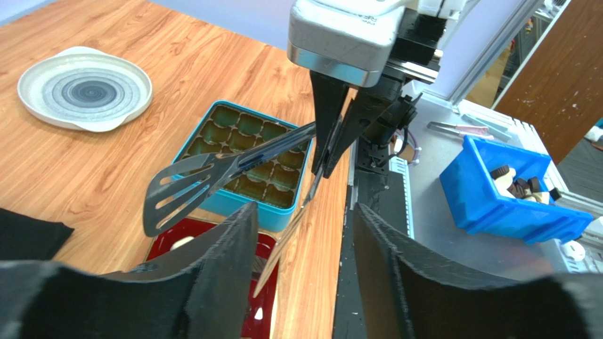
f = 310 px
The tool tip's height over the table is 0.29 m.
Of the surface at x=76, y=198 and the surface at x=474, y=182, the surface at x=76, y=198 is lower.
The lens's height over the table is 0.41 m.
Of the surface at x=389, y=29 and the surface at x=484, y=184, the surface at x=389, y=29 is higher.
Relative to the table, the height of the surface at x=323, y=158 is 0.24 m.
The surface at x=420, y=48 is 0.36 m above the table.
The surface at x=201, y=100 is 0.00 m above the table.
